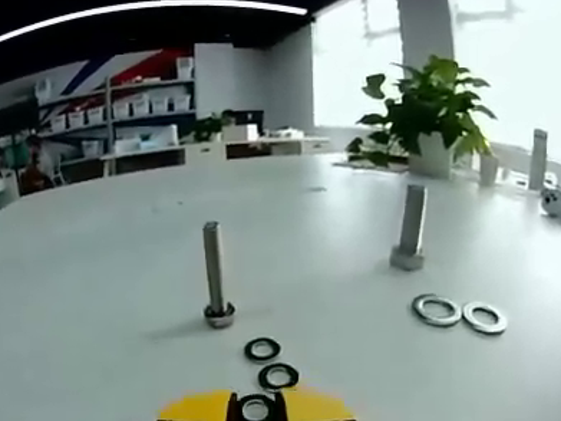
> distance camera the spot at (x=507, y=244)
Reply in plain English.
From the lens, the spot at (x=507, y=244) is about 0.29 m away.
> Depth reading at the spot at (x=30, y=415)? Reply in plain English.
The spot at (x=30, y=415) sits 0.07 m from the camera.
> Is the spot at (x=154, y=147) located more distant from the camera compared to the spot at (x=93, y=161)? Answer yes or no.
No
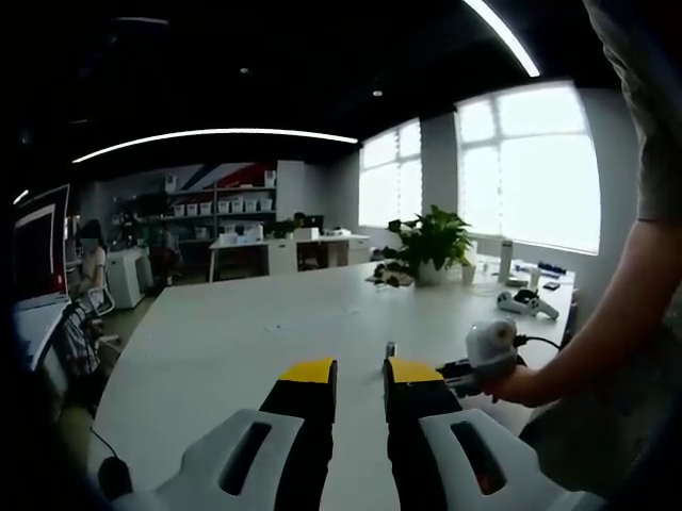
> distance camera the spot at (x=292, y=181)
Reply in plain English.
From the lens, the spot at (x=292, y=181) is about 4.58 m away.
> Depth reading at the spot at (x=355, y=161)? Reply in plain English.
The spot at (x=355, y=161) sits 4.49 m from the camera.
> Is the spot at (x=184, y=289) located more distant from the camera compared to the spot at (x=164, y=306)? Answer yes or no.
Yes
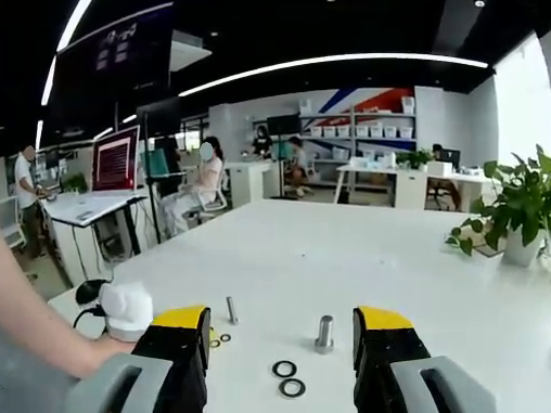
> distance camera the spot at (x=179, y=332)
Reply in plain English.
From the lens, the spot at (x=179, y=332) is about 0.07 m away.
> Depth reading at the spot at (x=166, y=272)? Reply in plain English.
The spot at (x=166, y=272) sits 0.52 m from the camera.
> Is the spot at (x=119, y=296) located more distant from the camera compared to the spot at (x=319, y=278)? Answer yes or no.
No
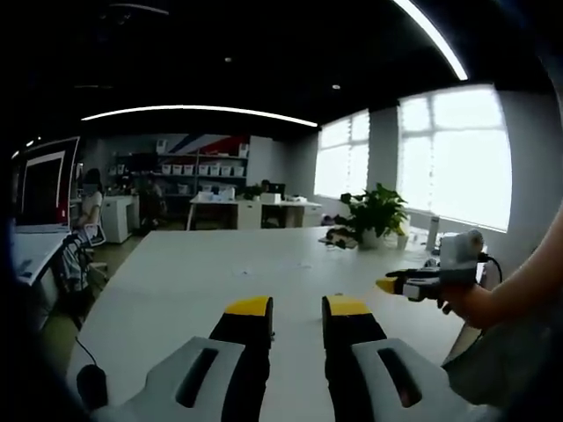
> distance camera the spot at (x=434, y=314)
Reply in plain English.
From the lens, the spot at (x=434, y=314) is about 0.34 m away.
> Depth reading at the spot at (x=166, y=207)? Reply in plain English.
The spot at (x=166, y=207) sits 3.68 m from the camera.
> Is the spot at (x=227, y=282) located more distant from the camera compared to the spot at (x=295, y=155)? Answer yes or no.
No
